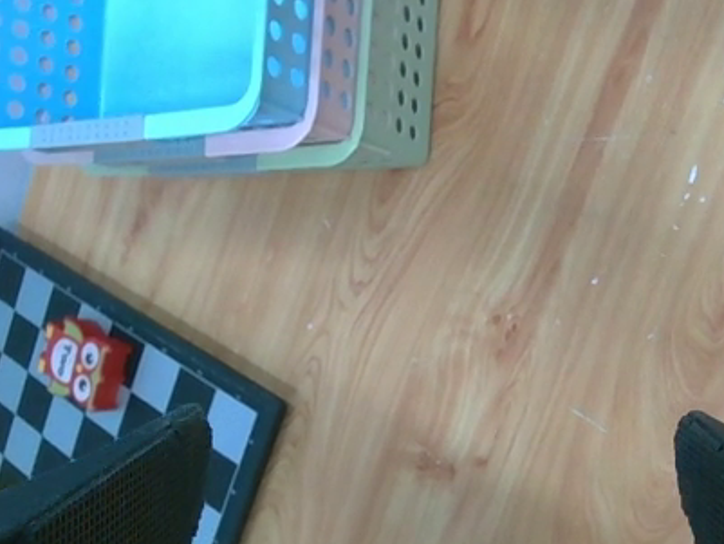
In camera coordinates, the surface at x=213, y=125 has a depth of 33 cm.
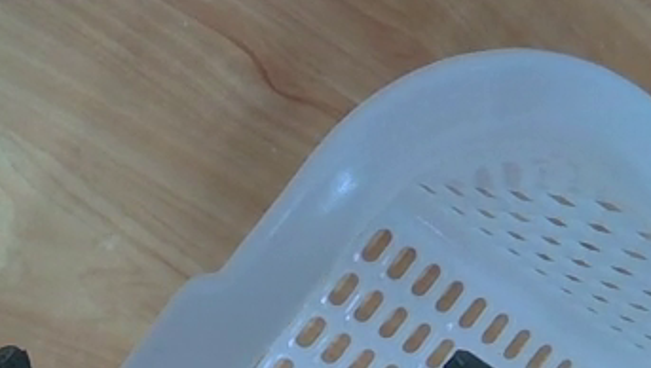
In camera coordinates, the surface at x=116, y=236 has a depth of 22 cm.
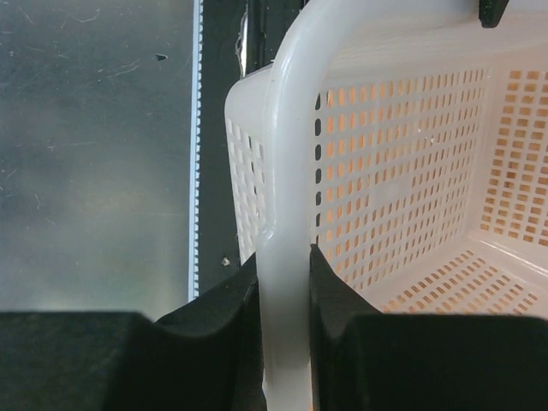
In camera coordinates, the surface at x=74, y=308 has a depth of 54 cm.
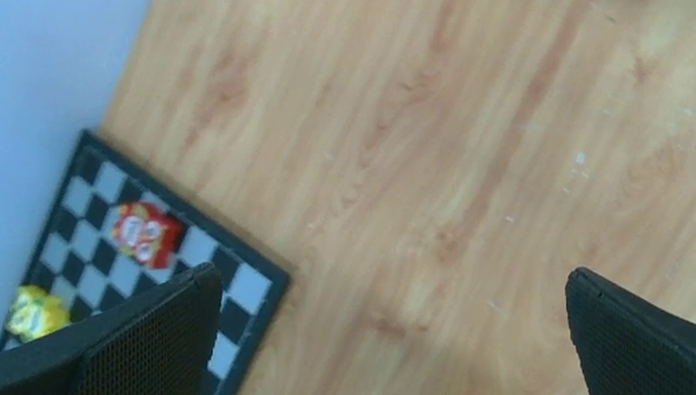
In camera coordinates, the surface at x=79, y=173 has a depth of 66 cm.
